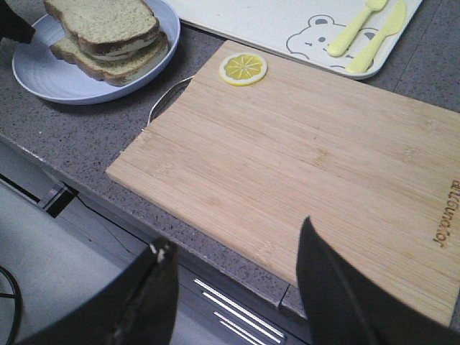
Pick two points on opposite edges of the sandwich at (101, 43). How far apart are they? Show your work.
Actual size ≈ 15.6 cm
Edges: (54, 43), (167, 43)
Size in pixels = 167 - 54 = 113 px
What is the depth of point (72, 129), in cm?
42.5
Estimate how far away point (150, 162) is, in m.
0.37
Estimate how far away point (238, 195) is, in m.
0.34
